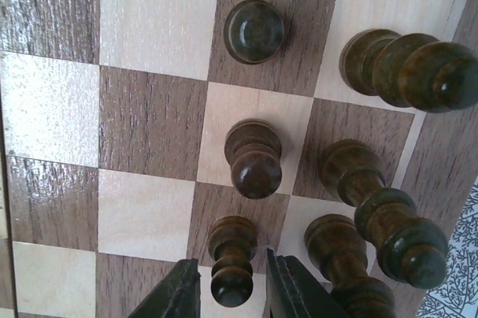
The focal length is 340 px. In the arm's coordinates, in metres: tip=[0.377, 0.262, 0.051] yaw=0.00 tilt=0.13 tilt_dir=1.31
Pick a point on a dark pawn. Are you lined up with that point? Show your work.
Dark pawn: at (233, 235)
Where the gripper would land: (240, 276)
Error right in the image ≈ -0.001 m
Error up in the image ≈ 0.008 m
Image right, in the arm's axes = (cos(yaw), sin(yaw)) = (cos(0.00), sin(0.00)) = (1.000, 0.000)
Image up, in the arm's axes = (-sin(yaw), cos(yaw)) = (0.000, 1.000)
Move = error right × image right + error up × image up = -0.001 × (1.000, 0.000) + 0.008 × (0.000, 1.000) = (-0.001, 0.008) m
Goal = tip + move = (0.377, 0.262) + (-0.001, 0.008) = (0.376, 0.270) m
Distance to move = √((-0.001)² + 0.008²) = 0.008 m
Lined up (within 0.02 m)? 0.008 < 0.02, so yes
